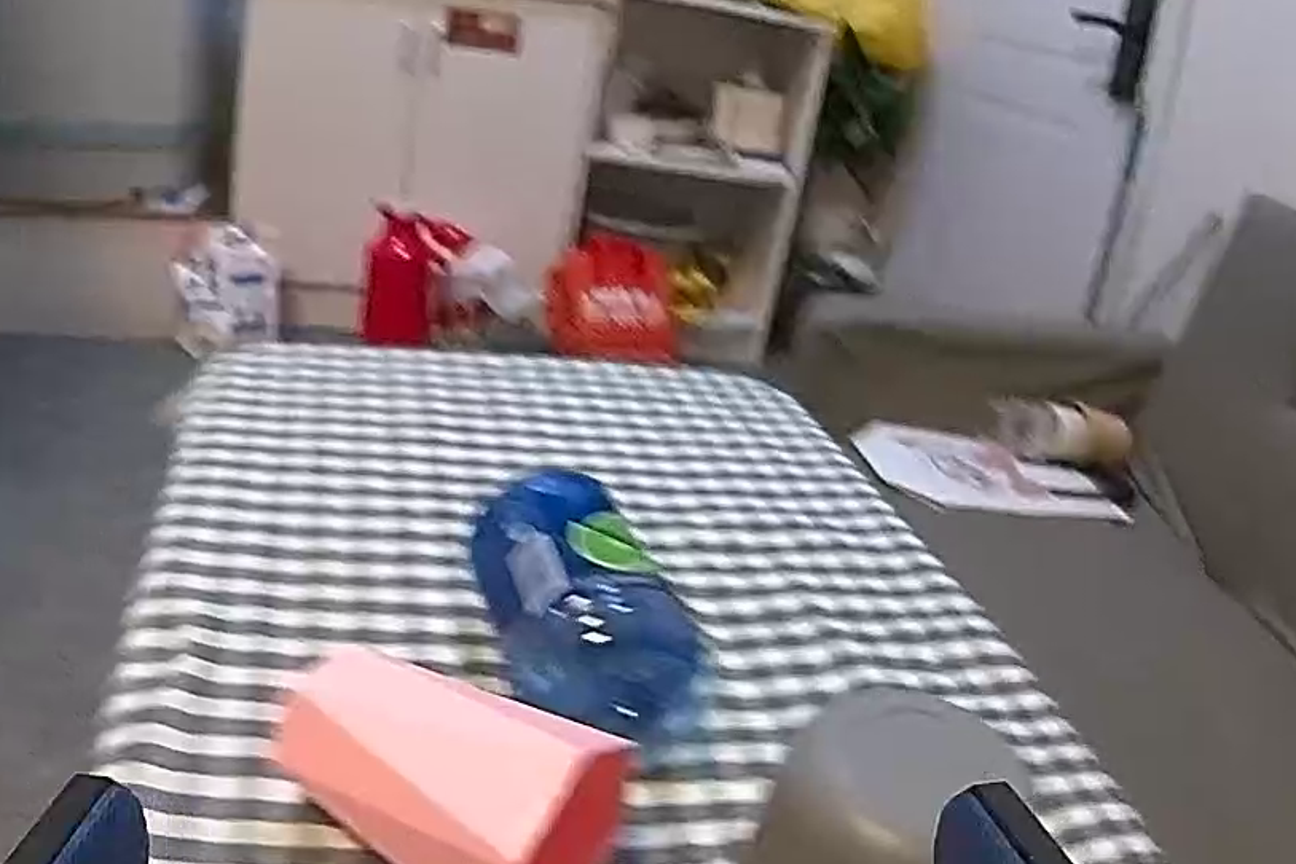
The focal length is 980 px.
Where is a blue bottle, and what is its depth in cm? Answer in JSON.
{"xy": [604, 646], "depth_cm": 31.7}
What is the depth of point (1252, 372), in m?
0.982
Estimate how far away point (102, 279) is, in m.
1.837
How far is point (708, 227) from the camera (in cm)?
220.6
